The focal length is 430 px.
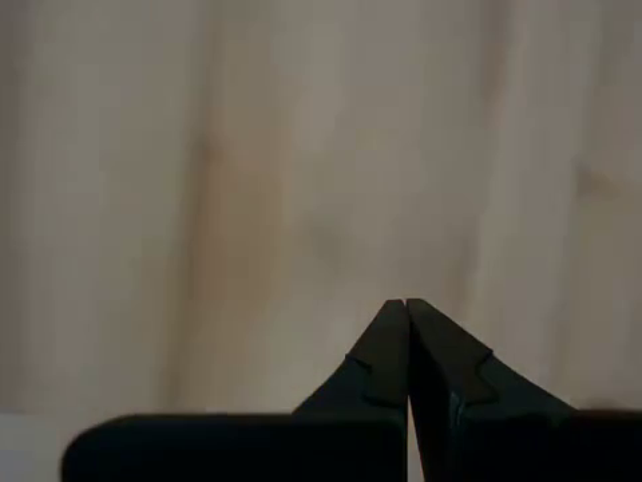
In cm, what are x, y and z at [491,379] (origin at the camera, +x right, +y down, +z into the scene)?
(2.6, 2.1, 6.3)

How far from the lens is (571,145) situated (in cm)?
20.1

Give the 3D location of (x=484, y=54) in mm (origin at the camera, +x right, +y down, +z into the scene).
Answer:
(77, -87, 196)

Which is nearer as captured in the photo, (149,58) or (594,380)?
(149,58)

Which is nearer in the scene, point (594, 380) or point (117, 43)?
point (117, 43)

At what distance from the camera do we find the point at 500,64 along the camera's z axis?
0.197 m

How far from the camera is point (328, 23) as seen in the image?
0.193 meters

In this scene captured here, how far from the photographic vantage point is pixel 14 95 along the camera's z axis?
0.626 feet

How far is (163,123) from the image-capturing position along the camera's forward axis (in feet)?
0.636

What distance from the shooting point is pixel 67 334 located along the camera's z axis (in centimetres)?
19.9

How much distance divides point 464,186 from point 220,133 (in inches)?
4.51

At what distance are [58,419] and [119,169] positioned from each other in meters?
0.115

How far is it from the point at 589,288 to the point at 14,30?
11.19 inches

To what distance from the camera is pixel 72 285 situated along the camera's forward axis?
19.8cm

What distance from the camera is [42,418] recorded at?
20.2 cm

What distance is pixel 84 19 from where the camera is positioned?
0.189 m

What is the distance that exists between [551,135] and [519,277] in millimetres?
71

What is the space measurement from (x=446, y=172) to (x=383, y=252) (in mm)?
48

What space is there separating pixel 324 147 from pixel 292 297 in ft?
0.230

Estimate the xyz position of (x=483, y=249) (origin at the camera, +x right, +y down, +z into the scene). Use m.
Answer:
(0.079, 0.004, 0.204)
